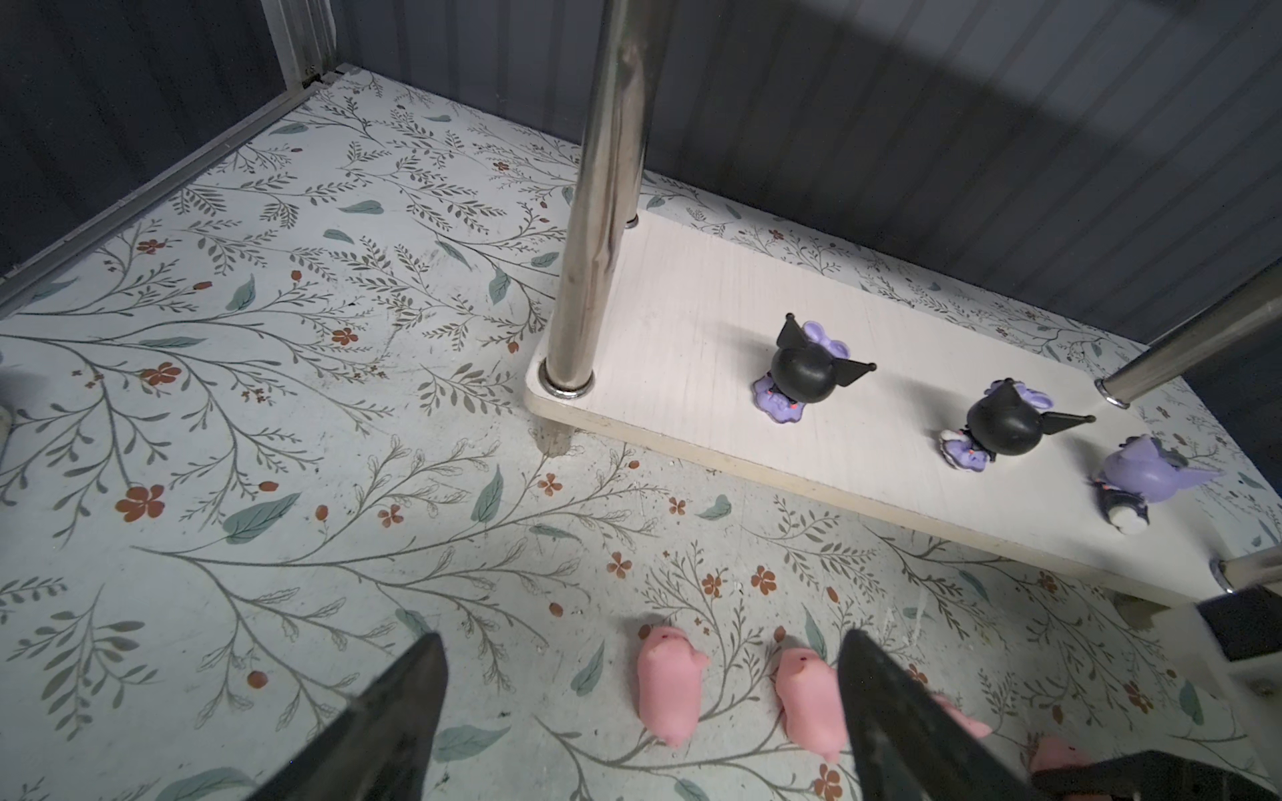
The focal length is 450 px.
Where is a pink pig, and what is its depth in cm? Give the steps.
Location: (670, 663)
Edge pixels: (639, 681), (700, 692)
Span in the image = √((700 − 639)² + (692 − 681)²) = 62 px
Actual span ≈ 3.0 cm
Distance = focal length × actual span ÷ span in the image = 450 × 3.0 ÷ 62 = 21.8 cm
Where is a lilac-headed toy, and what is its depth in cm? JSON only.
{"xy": [1142, 474], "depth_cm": 29.2}
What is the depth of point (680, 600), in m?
0.261
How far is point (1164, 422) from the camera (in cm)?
53.1
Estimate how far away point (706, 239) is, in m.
0.363
